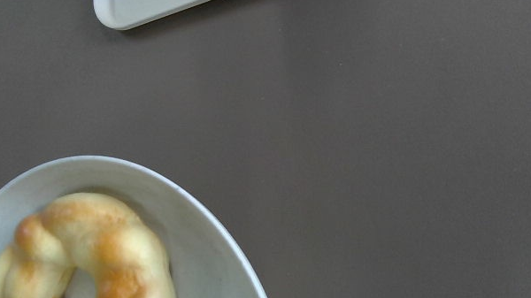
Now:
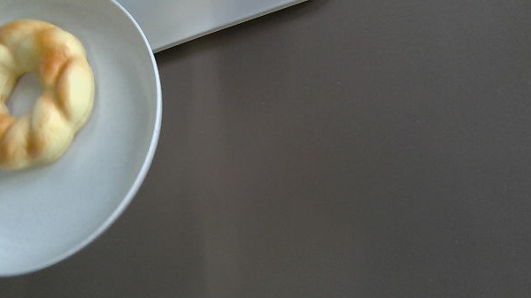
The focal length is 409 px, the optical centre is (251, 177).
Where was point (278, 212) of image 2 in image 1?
[344, 197]
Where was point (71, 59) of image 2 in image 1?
moved
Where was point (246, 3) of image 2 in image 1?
out of view
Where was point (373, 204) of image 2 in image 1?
[468, 189]
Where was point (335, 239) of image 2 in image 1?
[419, 230]
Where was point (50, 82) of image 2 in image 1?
moved
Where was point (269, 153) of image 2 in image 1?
[333, 126]
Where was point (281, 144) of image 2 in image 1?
[349, 115]
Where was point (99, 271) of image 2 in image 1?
hidden
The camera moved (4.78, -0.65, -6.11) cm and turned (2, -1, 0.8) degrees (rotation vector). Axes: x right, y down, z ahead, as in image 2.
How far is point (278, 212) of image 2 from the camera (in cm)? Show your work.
In image 1: (344, 197)
Lens distortion: small
Corrected for the turn = (344, 197) rotated by (-2, 1, -0.8) degrees = (352, 210)
Shift in x = 352 − 278 = 74 px
Pixels from centre = 352 − 251 = 101 px
Depth = (focal length × move right − pixels from centre × move ahead) ÷ shift = (409 × 4.78 − 101 × (-6.11)) ÷ 74 = (1955.02 − (-617.11)) ÷ 74 = 2572.13 ÷ 74 = 34.8 cm
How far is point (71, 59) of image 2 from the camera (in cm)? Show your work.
In image 1: it moved, so can't triangulate
Estimated depth ≈ 25.9 cm
